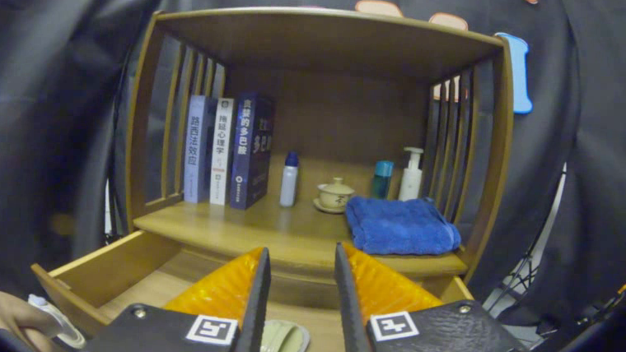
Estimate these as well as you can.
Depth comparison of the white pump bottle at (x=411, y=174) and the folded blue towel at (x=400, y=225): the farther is the white pump bottle.
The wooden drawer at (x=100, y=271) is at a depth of 27 cm.
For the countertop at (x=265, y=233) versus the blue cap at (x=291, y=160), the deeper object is the blue cap.
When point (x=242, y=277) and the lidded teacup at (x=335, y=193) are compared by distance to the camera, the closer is point (x=242, y=277).
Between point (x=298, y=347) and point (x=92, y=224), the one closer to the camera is point (x=298, y=347).
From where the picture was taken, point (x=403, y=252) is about 38 cm away.
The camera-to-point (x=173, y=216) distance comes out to 43 cm.
